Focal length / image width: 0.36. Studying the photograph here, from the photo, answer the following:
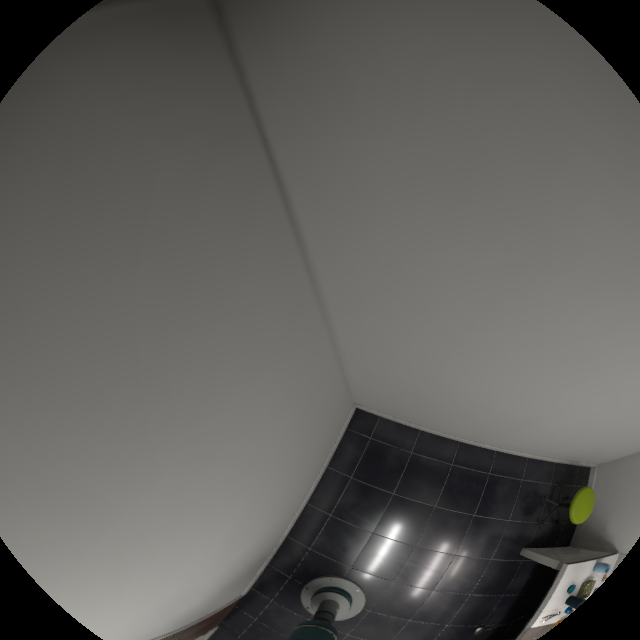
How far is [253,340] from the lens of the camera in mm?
622

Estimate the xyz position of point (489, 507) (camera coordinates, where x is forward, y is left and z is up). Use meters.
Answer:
(1.160, -1.472, -1.628)

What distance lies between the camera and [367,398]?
1.72 m

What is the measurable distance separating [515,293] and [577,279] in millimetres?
182

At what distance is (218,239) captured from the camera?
435mm

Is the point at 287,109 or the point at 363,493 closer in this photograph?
the point at 287,109

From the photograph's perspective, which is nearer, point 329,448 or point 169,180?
point 169,180

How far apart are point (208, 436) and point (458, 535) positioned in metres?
2.18

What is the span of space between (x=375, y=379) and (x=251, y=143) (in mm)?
1277

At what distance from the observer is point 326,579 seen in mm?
1079

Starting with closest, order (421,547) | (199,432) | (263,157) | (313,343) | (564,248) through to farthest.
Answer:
1. (564,248)
2. (263,157)
3. (199,432)
4. (313,343)
5. (421,547)

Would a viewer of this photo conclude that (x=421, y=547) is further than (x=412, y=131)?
Yes

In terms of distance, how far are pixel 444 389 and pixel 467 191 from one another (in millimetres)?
968

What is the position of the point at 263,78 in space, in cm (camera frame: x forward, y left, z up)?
(29.2, 12.0, 51.2)

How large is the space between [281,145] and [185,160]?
237 mm

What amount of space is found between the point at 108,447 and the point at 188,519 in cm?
44.8

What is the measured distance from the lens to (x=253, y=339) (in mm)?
621

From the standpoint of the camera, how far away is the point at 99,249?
8.97 inches

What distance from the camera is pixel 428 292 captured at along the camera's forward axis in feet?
2.00

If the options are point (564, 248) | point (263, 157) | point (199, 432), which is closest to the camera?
point (564, 248)

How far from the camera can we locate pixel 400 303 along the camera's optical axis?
2.314 ft

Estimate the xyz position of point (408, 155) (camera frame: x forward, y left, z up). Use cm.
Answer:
(34.5, -16.9, 31.4)

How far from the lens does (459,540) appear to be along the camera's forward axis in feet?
3.50
